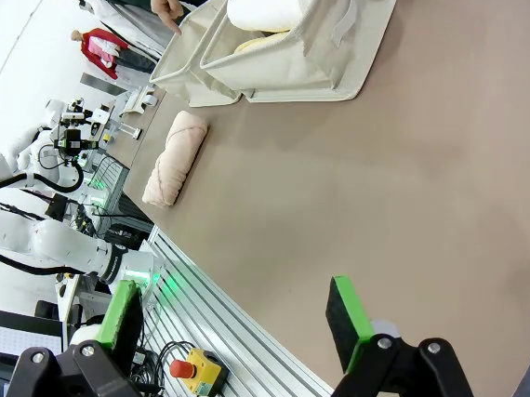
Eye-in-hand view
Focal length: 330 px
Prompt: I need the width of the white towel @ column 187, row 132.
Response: 74 mm.

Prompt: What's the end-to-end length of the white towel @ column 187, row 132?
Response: 209 mm.

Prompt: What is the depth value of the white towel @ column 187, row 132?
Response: 688 mm.

